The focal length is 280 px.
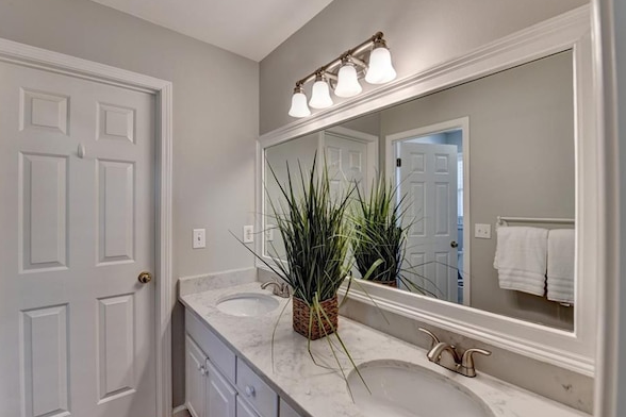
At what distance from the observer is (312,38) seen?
1545 millimetres

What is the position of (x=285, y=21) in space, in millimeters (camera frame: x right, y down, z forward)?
(-147, -1032, 1578)

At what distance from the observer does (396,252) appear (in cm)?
118

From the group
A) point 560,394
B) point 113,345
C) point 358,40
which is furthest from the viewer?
point 113,345

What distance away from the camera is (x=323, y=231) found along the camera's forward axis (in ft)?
3.49

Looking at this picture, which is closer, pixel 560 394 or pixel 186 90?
pixel 560 394

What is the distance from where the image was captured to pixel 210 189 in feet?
5.87

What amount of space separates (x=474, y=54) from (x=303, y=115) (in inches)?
33.6

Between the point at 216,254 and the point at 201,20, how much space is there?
4.41ft

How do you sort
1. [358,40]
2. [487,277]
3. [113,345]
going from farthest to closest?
[113,345] → [358,40] → [487,277]

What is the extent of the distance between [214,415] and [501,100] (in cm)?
168

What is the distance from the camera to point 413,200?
1.14 meters

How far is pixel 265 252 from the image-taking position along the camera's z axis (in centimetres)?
194

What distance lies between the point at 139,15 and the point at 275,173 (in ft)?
3.61

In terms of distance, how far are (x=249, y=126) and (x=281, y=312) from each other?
1.24 meters

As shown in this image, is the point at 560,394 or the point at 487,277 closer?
the point at 560,394

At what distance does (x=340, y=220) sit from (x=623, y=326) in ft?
2.88

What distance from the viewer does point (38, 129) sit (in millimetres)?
1358

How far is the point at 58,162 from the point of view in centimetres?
140

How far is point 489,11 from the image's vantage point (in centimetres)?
87

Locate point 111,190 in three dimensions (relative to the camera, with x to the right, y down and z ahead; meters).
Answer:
(-1.06, -0.09, 1.53)

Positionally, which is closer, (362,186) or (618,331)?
(618,331)

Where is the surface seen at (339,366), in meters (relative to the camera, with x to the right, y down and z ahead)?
(0.09, 0.51, 0.91)
